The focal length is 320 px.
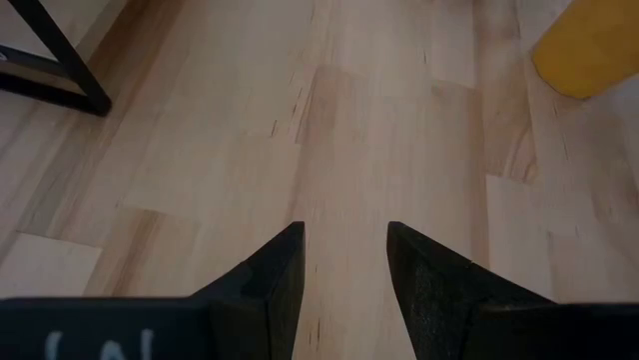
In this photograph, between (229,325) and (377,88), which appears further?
(377,88)

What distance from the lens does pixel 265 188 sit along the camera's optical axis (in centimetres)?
20.4

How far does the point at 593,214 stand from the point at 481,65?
5.89 inches

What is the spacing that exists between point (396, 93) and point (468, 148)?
6.9 centimetres

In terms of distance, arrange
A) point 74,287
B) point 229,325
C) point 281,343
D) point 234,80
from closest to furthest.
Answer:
point 229,325
point 281,343
point 74,287
point 234,80

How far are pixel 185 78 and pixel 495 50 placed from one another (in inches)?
10.59

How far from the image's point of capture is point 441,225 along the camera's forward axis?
21.8 centimetres

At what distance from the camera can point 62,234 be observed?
172mm

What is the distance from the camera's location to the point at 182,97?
0.216m

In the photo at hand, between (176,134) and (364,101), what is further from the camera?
(364,101)

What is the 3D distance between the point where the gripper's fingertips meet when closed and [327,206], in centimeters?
9.8

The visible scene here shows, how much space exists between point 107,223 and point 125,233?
12 mm

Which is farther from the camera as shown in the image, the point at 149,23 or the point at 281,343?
the point at 149,23

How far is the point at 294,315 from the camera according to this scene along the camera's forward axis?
0.281ft

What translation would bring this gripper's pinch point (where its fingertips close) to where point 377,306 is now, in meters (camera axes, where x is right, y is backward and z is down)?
(0.023, -0.081, 0.053)

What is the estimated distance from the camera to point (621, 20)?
0.747 feet

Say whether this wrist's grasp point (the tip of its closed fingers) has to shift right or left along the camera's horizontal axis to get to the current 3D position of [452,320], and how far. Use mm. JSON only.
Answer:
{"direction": "right", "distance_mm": 17}

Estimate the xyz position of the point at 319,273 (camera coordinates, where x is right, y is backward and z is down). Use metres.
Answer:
(-0.001, -0.191, 0.053)

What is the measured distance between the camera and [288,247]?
0.274 feet

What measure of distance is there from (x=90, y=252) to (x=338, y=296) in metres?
0.138

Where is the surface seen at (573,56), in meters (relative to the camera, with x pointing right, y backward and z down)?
(0.208, -0.264, -0.105)

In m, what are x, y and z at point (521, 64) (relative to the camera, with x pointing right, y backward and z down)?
(0.184, -0.295, -0.109)

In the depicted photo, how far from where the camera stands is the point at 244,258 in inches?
7.32

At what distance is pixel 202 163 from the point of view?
20.2 centimetres

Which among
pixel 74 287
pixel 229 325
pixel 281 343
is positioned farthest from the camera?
pixel 74 287

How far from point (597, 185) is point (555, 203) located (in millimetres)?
49

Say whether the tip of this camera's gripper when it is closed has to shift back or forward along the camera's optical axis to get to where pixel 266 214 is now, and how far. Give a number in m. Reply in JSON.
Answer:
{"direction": "forward", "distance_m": 0.088}
